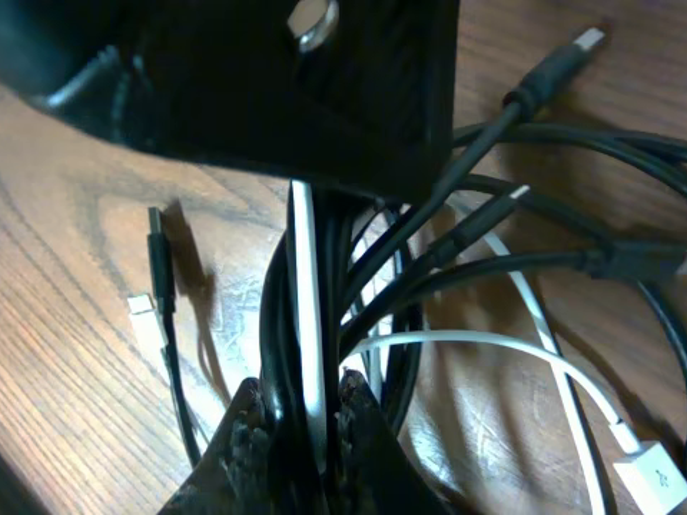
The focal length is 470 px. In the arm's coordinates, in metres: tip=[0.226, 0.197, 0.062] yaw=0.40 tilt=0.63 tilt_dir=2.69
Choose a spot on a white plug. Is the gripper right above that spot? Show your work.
White plug: pixel (647, 471)
Going straight down, the gripper lands at: (381, 362)
Offset right in the picture ≈ 0.073 m
Offset up in the picture ≈ -0.020 m
Picture right, in the arm's axes = (cos(yaw), sin(yaw)) = (cos(0.40), sin(0.40)) = (0.921, 0.389)
Picture up, in the arm's axes = (-sin(yaw), cos(yaw)) = (-0.389, 0.921)
Move = offset right · picture right + offset up · picture up = 0.073 · (0.921, 0.389) + (-0.020) · (-0.389, 0.921) = (0.075, 0.010) m
Target = tip + move = (0.226, 0.197) + (0.075, 0.010) = (0.301, 0.207) m
Distance to move = √(0.075² + 0.010²) = 0.076 m
Lined up (within 0.02 m)? 0.076 ≥ 0.02, so no
